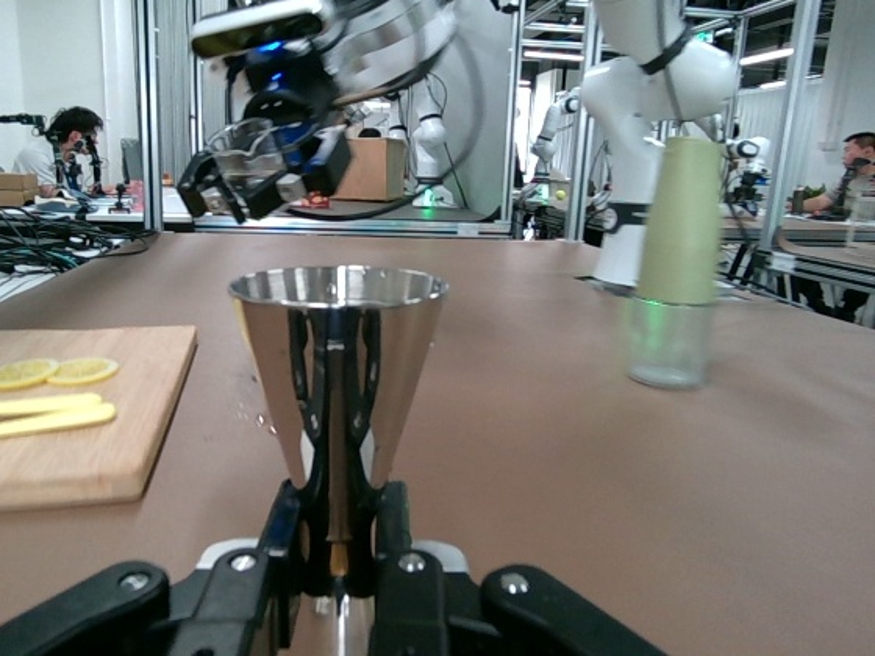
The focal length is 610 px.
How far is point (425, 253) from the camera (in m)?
1.42
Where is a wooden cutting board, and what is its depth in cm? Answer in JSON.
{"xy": [88, 464], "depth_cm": 35.8}
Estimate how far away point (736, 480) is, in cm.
40.6
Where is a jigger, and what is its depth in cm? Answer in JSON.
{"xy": [338, 335], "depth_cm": 10.8}
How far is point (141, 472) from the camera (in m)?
0.36
